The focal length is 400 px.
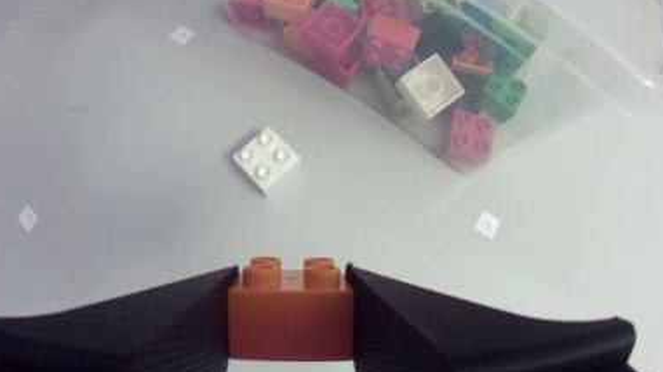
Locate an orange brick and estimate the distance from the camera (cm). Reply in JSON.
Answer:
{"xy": [293, 306], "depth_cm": 9.3}

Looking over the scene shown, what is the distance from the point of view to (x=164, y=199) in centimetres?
25.6

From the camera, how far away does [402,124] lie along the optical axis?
271mm

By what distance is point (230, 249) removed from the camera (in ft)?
0.82

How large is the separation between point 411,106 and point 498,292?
0.460ft

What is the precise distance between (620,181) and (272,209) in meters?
0.30

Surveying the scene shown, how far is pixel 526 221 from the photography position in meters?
0.27

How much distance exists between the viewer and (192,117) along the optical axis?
276 millimetres

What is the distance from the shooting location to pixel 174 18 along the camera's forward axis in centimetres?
30.3

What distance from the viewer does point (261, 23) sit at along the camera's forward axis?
0.27 m

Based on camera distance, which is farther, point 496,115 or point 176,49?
point 176,49

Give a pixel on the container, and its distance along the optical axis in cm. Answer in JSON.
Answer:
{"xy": [597, 46], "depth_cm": 10.0}

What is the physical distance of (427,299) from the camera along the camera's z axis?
0.07 m

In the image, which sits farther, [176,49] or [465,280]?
[176,49]

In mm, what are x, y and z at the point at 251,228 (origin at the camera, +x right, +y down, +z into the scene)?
(-52, 28, 254)

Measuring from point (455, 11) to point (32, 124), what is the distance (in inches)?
13.02

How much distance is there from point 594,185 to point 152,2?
420 mm

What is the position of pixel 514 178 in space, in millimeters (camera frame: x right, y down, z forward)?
(138, -5, 276)

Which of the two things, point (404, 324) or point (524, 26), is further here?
point (524, 26)
